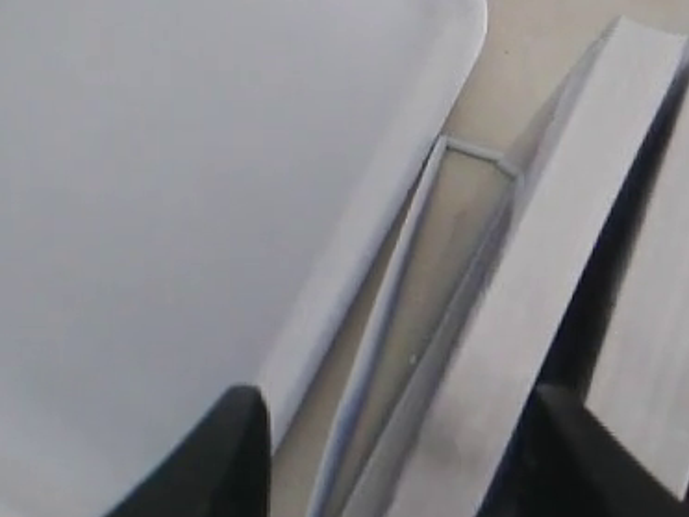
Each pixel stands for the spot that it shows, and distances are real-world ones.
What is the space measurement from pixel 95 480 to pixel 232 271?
8.8 centimetres

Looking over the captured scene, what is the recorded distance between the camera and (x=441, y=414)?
0.136 meters

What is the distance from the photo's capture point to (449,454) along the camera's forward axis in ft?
0.443

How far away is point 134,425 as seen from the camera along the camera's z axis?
13.42 inches

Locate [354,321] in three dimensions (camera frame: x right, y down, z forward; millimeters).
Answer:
(4, 24, 346)

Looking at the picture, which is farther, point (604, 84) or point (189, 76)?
point (189, 76)

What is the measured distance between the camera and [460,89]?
1.159ft

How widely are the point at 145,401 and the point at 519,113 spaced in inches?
7.02

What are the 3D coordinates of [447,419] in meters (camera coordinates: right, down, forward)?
(0.015, 0.024, 0.136)

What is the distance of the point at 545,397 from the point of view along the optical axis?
0.373 feet

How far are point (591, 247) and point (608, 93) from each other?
0.025m

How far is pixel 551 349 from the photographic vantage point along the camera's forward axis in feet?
0.495

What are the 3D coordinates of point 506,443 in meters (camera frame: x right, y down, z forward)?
(0.024, 0.028, 0.137)

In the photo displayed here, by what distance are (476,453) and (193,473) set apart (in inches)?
2.14

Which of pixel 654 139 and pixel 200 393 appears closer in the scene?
pixel 654 139

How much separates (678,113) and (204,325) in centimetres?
23.2

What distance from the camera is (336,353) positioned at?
344mm

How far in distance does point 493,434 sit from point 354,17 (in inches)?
10.09

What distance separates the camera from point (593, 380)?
0.442 feet

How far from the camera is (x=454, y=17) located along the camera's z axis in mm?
357

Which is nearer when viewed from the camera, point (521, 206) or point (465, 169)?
point (521, 206)
